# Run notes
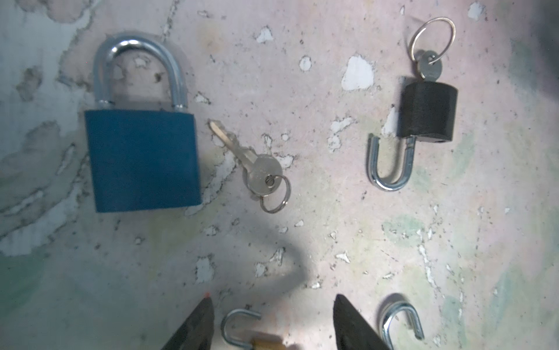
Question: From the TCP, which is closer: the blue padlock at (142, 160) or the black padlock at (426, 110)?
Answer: blue padlock

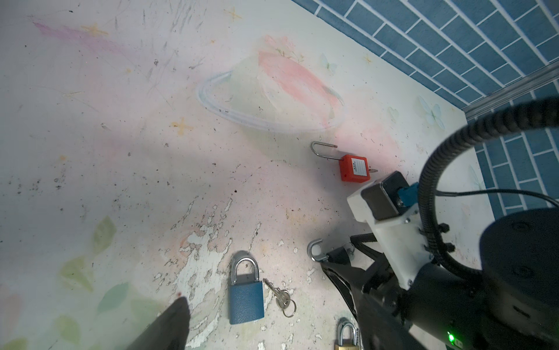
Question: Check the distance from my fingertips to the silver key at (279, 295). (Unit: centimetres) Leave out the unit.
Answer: 16.0

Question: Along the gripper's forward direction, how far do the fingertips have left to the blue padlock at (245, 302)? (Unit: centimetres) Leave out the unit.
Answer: 7.6

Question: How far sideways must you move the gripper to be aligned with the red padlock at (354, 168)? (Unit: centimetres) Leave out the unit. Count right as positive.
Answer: +14.1

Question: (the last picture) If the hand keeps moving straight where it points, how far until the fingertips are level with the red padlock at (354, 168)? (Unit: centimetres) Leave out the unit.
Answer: 24.2

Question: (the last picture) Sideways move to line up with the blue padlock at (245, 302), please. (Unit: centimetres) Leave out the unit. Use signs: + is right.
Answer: -2.6

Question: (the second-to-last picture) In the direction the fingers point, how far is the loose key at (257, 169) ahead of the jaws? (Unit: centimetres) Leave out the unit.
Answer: 2.9

